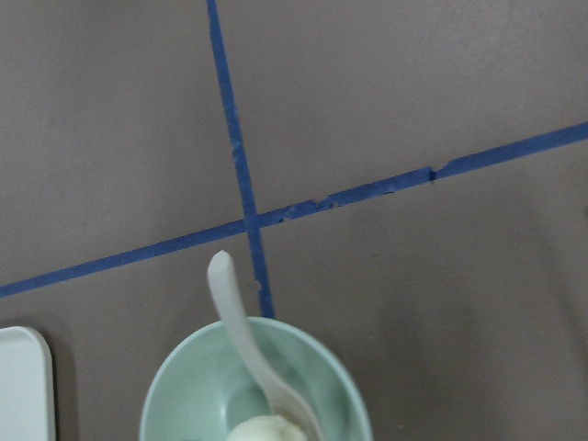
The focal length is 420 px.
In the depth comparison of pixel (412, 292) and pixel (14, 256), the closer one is pixel (412, 292).
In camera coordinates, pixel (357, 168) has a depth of 288mm.
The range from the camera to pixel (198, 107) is 336mm.
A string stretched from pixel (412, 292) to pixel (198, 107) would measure 213mm.
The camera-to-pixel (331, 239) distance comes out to 287mm.
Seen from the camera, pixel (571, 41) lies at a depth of 257mm.
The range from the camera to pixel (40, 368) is 348mm.
